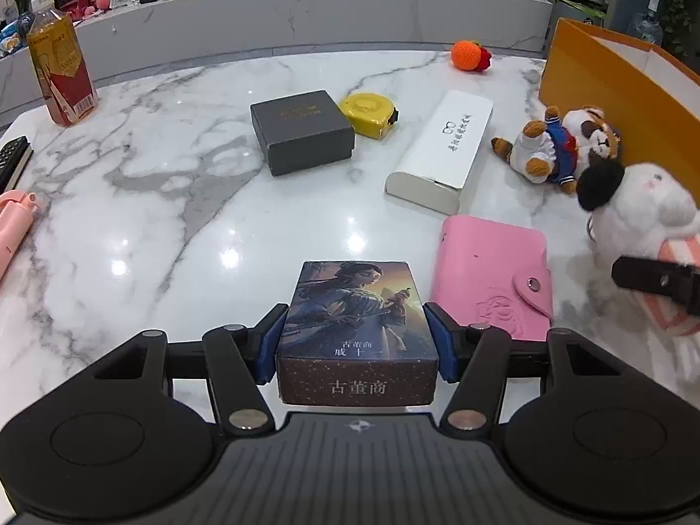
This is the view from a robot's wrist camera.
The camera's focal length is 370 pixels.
How far off is the dark grey box at pixel (303,130) from whoever took this picture?
(A) 601 mm
(B) 291 mm
(C) 1243 mm
Answer: B
I'm trying to figure out if the illustrated card box at pixel (356,342) or the orange-rimmed storage box at pixel (671,121) is closer to the camera. Which?
(A) the orange-rimmed storage box
(B) the illustrated card box
Answer: B
Width across the illustrated card box at pixel (356,342), please.
(A) 49 mm
(B) 26 mm
(C) 94 mm
Answer: A
